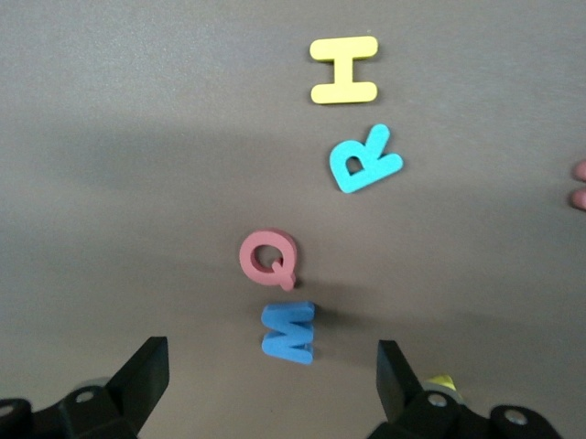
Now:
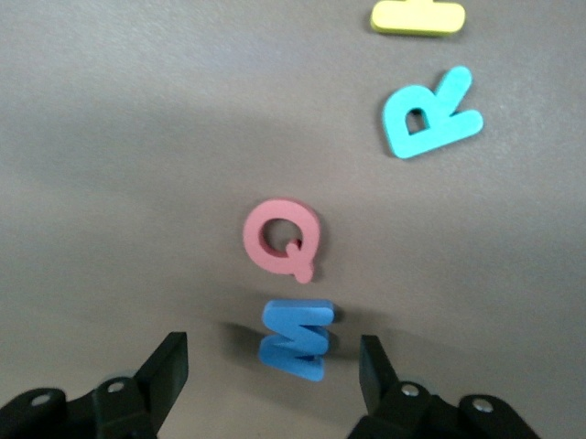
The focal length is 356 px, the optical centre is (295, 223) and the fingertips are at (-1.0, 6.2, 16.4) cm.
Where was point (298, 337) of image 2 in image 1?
[290, 332]
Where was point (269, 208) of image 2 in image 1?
[256, 237]
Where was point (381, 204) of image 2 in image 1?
[338, 226]
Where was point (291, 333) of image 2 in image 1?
[284, 328]
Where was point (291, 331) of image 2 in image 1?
[284, 327]
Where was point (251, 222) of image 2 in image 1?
[244, 248]
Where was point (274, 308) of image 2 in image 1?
[269, 311]
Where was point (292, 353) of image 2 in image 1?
[287, 344]
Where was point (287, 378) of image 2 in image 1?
[284, 362]
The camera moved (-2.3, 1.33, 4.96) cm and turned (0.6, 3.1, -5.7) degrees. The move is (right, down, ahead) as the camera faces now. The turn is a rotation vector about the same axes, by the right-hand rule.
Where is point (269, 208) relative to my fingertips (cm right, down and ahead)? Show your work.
Same point in image 1: (256, 237)
Lens distortion: small
With the camera's turn undone = (256, 237) rotated by (-0.6, -3.1, 5.7) degrees = (235, 236)
Parallax in x = 235 - 269 = -34 px
Pixels from centre = 235 - 295 = -60 px
Depth = (focal length × move right - pixels from centre × move ahead) / parallax = (356 × (-2.3) - (-60) × 4.96) / (-34) = (-818.8 - (-297.6)) / (-34) = -521.2 / (-34) = 15.3 cm
Right of the camera = (x - centre x) × depth / focal length = (269 - 295) × 15.3 / 356 = -1.1 cm
Down from the camera = (y - centre y) × depth / focal length = (208 - 223) × 15.3 / 356 = -0.6 cm
From the fingertips = (right, down, depth) - fingertips = (-1.1, -0.6, 15.3) - (-1.0, 6.2, 16.4) = (-0.1, -6.8, -1.1) cm
Would the fingertips close on that exact spot? no
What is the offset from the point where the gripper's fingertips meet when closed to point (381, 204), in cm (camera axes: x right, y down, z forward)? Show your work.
Same point in image 1: (338, 226)
Lens distortion: small
With the camera's turn undone = (338, 226) rotated by (-0.6, -3.1, 5.7) degrees = (318, 233)
Parallax in x = 318 - 381 = -63 px
Pixels from centre = 318 - 295 = 23 px
Depth = (focal length × move right - pixels from centre × move ahead) / parallax = (356 × (-2.3) - 23 × 4.96) / (-63) = (-818.8 - 114.08) / (-63) = -932.88 / (-63) = 14.8 cm
Right of the camera = (x - centre x) × depth / focal length = (381 - 295) × 14.8 / 356 = 3.6 cm
Down from the camera = (y - centre y) × depth / focal length = (204 - 223) × 14.8 / 356 = -0.8 cm
From the fingertips = (right, down, depth) - fingertips = (3.6, -0.8, 14.8) - (-1.0, 6.2, 16.4) = (4.6, -7.0, -1.6) cm
Would the fingertips close on that exact spot? no
